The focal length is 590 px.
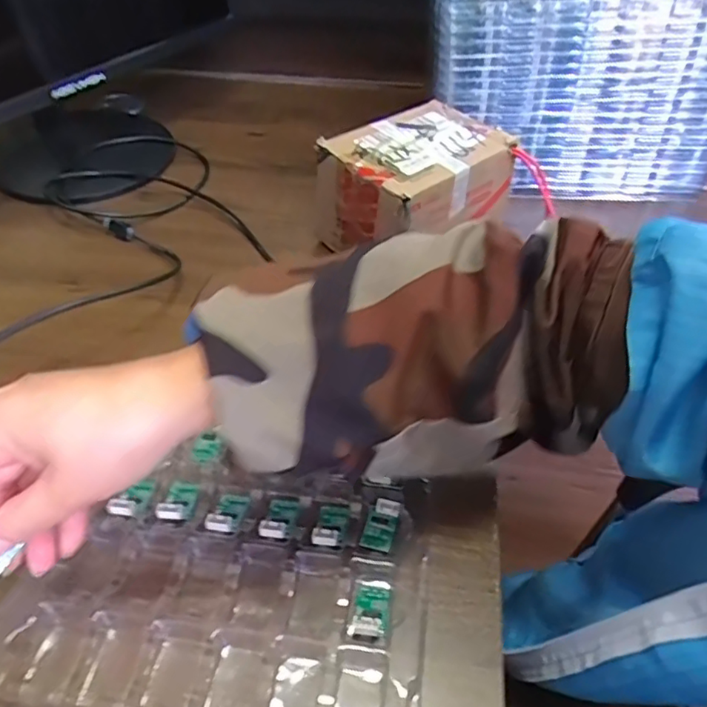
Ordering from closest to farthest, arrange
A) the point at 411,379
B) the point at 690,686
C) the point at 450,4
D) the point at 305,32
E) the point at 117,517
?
1. the point at 690,686
2. the point at 411,379
3. the point at 117,517
4. the point at 450,4
5. the point at 305,32

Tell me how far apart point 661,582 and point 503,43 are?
437 mm

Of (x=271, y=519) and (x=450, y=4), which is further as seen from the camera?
(x=450, y=4)

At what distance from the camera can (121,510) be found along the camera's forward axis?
1.116 ft

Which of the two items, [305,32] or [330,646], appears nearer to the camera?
[330,646]

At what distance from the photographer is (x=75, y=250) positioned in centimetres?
53.4

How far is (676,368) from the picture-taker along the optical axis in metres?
0.222

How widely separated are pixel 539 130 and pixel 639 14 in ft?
0.391

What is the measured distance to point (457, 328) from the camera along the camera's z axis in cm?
26.7

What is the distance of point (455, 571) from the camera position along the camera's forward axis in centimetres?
32.5

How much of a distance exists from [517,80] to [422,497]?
39.4 cm

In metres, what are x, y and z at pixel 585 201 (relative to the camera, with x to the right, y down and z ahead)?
(0.243, -0.159, 0.618)

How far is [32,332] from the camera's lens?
0.447m

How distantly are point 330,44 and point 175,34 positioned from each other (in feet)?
0.838

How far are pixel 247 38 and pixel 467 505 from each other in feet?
2.605

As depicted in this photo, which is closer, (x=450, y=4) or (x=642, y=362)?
(x=642, y=362)

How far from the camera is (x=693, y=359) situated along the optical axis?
8.60 inches

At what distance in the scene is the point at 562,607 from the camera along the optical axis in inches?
14.76

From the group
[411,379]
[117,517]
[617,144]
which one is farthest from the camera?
[617,144]

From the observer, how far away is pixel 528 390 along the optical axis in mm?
285

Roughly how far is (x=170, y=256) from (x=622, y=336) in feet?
1.283

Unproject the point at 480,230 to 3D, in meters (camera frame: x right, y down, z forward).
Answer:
(0.063, -0.061, 0.289)

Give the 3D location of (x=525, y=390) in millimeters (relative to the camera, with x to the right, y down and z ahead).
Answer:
(83, 18, 284)
